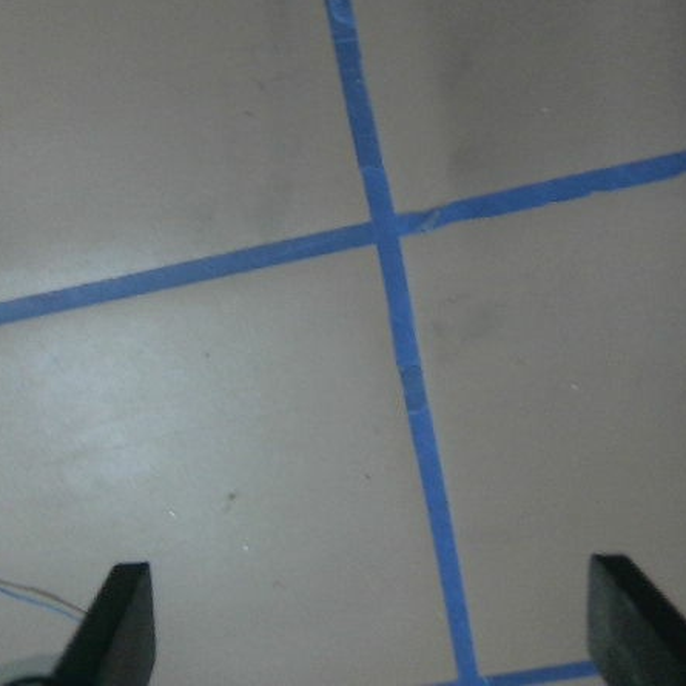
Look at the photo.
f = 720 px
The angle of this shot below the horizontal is 72 deg.
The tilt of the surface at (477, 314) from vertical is 90 deg.
